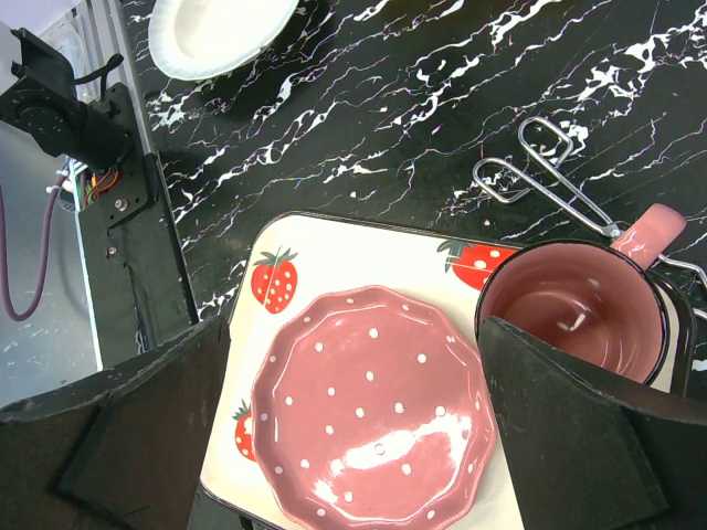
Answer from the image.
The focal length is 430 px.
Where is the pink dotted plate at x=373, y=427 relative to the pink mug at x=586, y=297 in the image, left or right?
Left.

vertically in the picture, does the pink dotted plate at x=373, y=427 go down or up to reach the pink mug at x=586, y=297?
Up.

